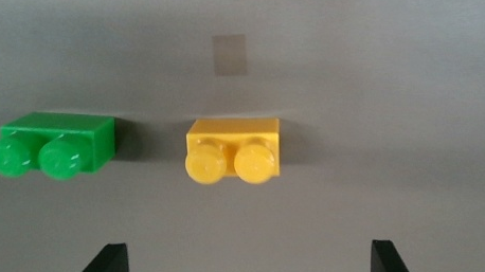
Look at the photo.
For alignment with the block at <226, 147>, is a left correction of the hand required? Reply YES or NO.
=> YES.
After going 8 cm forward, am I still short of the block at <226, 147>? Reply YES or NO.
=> YES.
